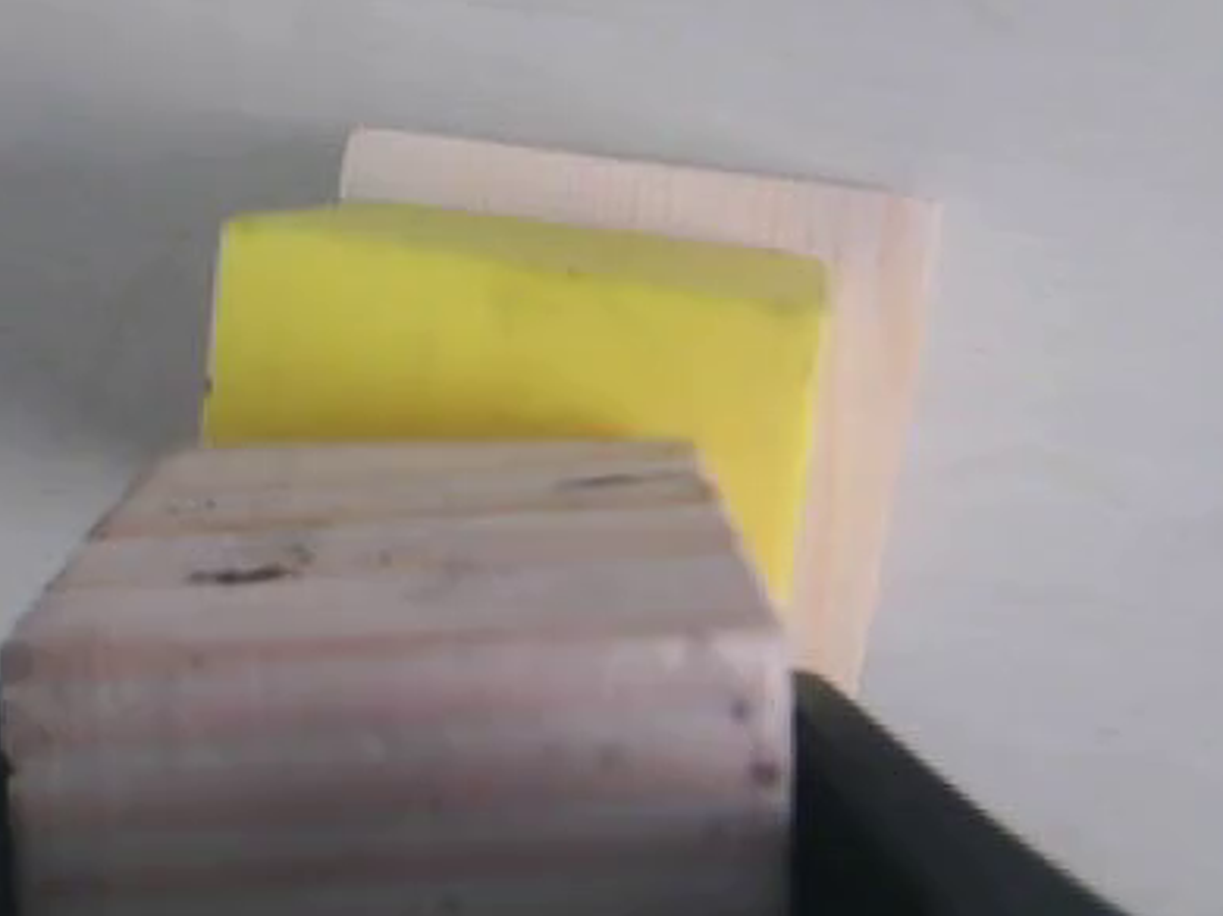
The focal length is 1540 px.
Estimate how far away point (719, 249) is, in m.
0.189
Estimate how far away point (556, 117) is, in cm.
28.5
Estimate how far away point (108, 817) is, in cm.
9.2
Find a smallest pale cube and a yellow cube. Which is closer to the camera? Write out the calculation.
Smallest pale cube: pixel (396, 738), depth ≈ 9.0 cm
Yellow cube: pixel (374, 321), depth ≈ 15.2 cm
Comparison: 9.0 < 15.2
Closer to the camera: smallest pale cube
